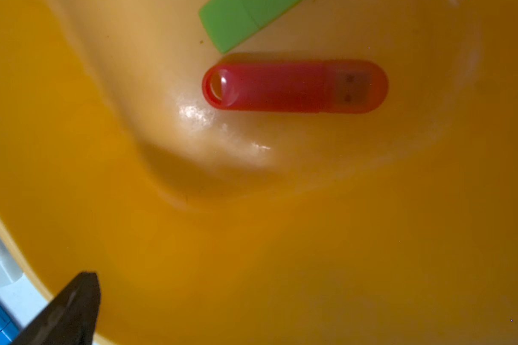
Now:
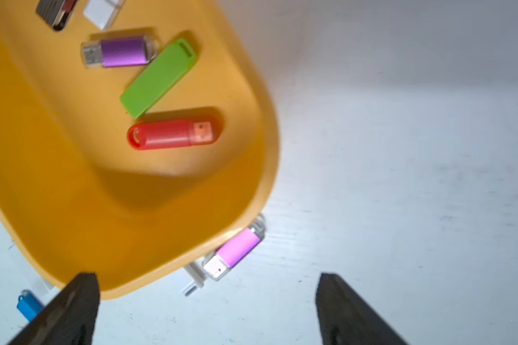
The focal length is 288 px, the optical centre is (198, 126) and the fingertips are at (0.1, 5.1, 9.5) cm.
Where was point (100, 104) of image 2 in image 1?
[161, 23]
